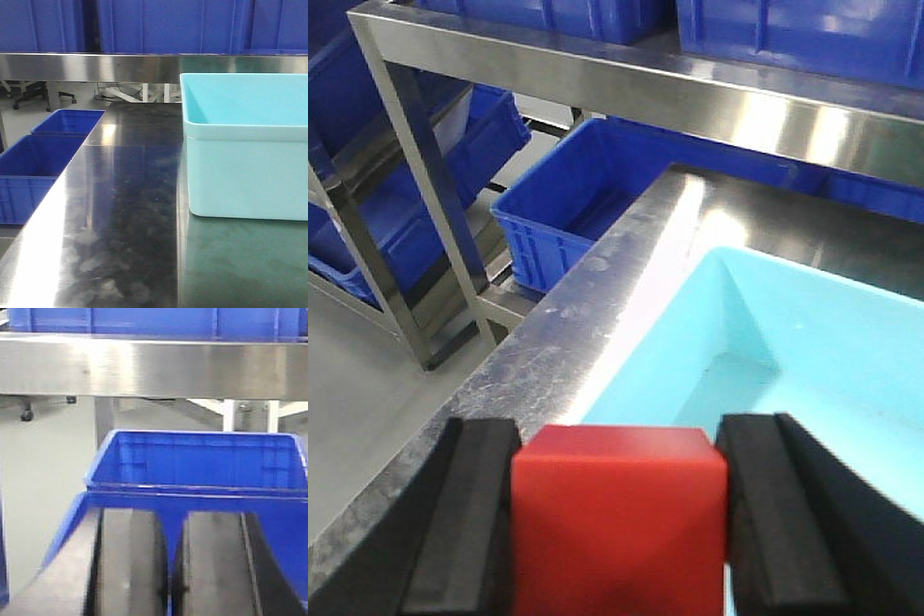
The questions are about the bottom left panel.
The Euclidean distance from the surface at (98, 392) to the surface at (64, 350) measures 0.056 m.
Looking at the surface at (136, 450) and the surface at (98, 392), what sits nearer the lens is the surface at (98, 392).
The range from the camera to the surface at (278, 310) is 0.656 m.
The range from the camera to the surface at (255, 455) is 1.437 m.
